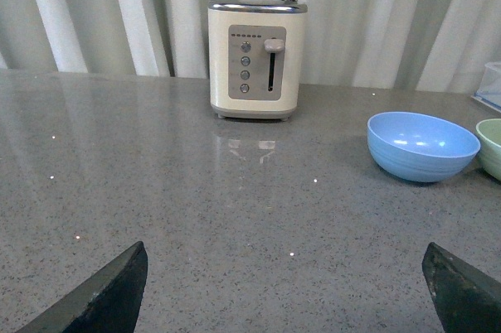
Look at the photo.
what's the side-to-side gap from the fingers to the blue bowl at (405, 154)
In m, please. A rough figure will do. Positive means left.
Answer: -0.17
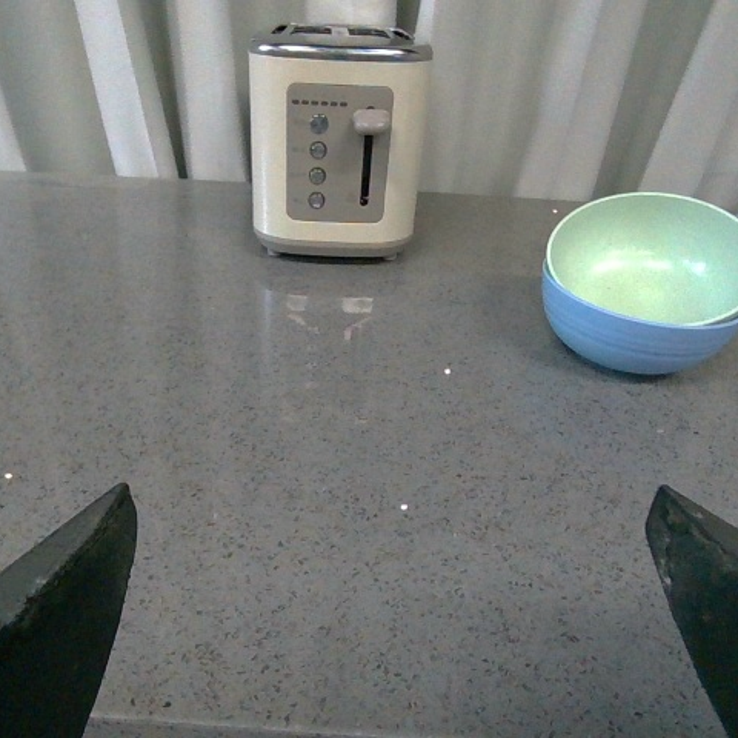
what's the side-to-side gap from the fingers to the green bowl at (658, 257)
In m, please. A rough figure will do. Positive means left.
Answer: -0.24
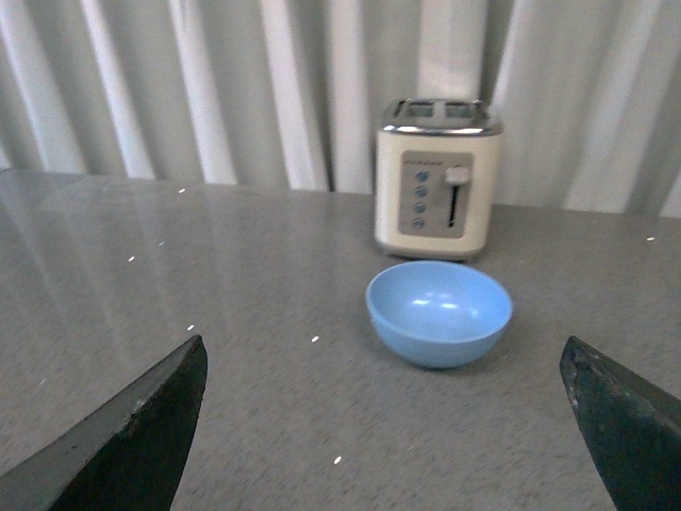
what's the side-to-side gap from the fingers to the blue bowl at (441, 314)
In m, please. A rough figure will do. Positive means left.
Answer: -0.10
